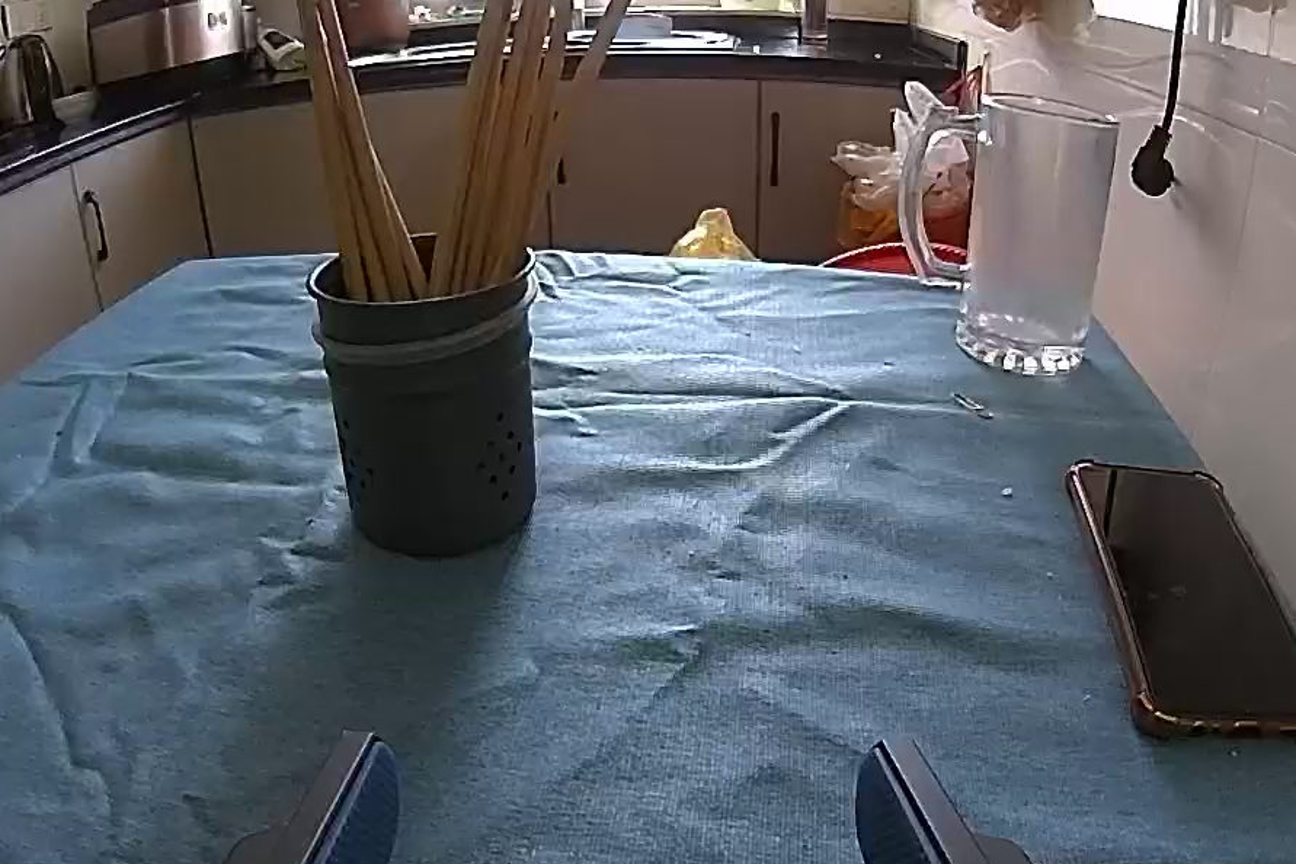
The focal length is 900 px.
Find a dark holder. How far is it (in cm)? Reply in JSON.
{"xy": [434, 387], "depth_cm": 28.9}
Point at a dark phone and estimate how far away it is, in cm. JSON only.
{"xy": [1209, 643], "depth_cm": 26.6}
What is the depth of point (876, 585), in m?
0.312
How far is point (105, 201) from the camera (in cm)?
128.4
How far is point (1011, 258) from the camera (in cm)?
44.8
